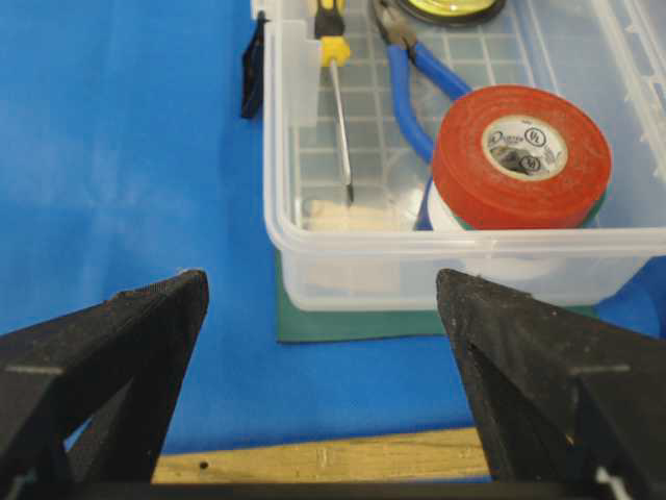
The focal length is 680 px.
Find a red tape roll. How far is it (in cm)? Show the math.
Pixel: (521, 161)
Endpoints: (434, 157), (610, 157)
Apparent span = 610 − 434 = 176 px
True span ≈ 7.4 cm
Distance = focal length × true span ÷ apparent span = 680 × 7.4 ÷ 176 = 28.6 cm
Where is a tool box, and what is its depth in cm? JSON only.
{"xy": [357, 257], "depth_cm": 27.2}
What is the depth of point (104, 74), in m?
0.424
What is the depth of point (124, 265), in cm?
35.4
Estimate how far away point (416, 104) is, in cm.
42.0
